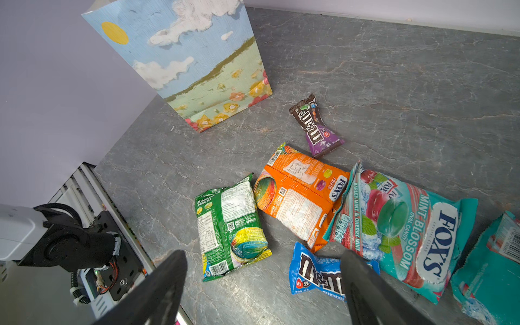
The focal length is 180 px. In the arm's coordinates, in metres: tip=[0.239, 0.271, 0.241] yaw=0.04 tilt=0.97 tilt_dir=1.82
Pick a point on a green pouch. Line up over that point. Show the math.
Green pouch: pixel (230, 227)
Spot straight below the gripper: (302, 260)
Offset right in the picture ≈ -0.114 m
Offset up in the picture ≈ 0.044 m
Picture right, in the arm's axes = (cos(yaw), sin(yaw)) = (cos(0.04), sin(0.04)) = (0.999, 0.040)
Picture up, in the arm's axes = (-sin(yaw), cos(yaw)) = (-0.040, 0.999)
Move = offset right × picture right + offset up × picture up = -0.114 × (0.999, 0.040) + 0.044 × (-0.040, 0.999) = (-0.116, 0.039) m
Goal = tip + move = (0.239, 0.271) + (-0.116, 0.039) = (0.123, 0.310) m
Distance to move = √((-0.116)² + 0.039²) = 0.122 m
Already lined up (within 0.02 m)? 0.122 ≥ 0.02, so no
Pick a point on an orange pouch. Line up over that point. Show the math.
Orange pouch: pixel (301, 194)
Spot straight below the gripper: (302, 260)
Offset right in the picture ≈ 0.007 m
Offset up in the picture ≈ 0.089 m
Picture right, in the arm's axes = (cos(yaw), sin(yaw)) = (cos(0.04), sin(0.04)) = (0.999, 0.040)
Picture up, in the arm's axes = (-sin(yaw), cos(yaw)) = (-0.040, 0.999)
Move = offset right × picture right + offset up × picture up = 0.007 × (0.999, 0.040) + 0.089 × (-0.040, 0.999) = (0.003, 0.089) m
Goal = tip + move = (0.239, 0.271) + (0.003, 0.089) = (0.242, 0.360) m
Distance to move = √(0.003² + 0.089²) = 0.089 m
Already lined up (within 0.02 m)? 0.089 ≥ 0.02, so no
